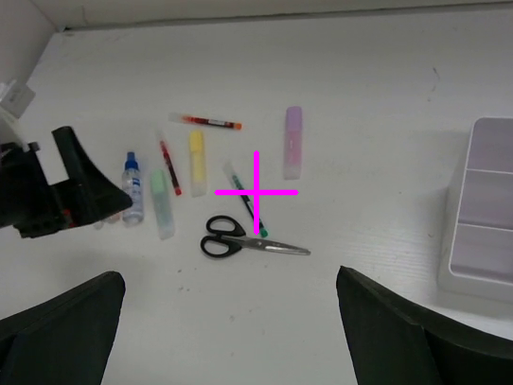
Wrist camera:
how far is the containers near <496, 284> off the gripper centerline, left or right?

right 25.8 cm

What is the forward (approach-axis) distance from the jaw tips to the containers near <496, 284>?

11.2 cm

